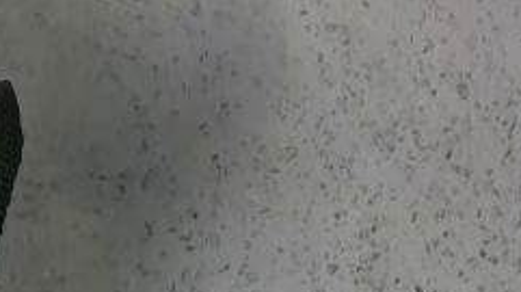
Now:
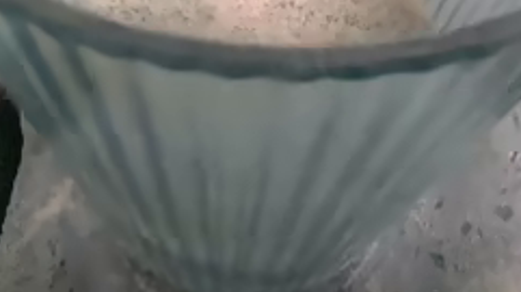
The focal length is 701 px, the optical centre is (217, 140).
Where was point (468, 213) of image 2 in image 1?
out of view
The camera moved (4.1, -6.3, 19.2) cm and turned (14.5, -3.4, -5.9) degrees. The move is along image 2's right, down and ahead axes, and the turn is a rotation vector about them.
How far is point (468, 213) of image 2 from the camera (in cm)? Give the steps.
Match in image 1: out of view, so can't triangulate
Depth: about 15.5 cm
